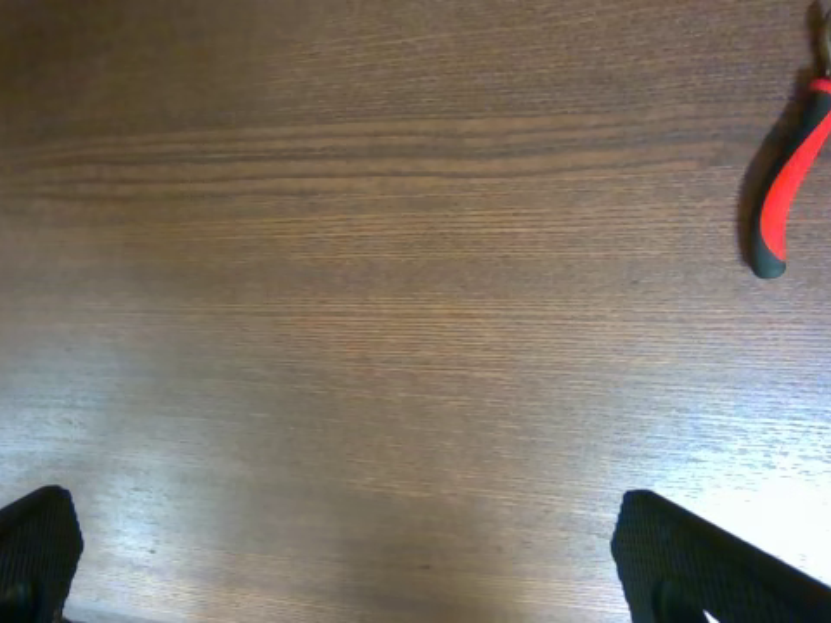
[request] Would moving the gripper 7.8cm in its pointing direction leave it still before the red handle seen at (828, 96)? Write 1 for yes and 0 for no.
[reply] 1
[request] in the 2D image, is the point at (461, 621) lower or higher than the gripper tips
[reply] Lower.
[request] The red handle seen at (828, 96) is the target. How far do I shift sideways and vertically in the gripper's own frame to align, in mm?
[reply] 200mm to the right, 56mm up.
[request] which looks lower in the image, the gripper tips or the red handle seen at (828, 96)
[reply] The gripper tips.
